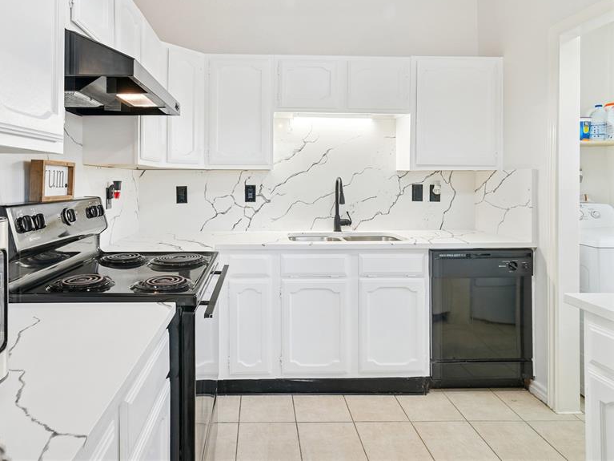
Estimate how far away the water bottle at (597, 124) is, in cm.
292.3
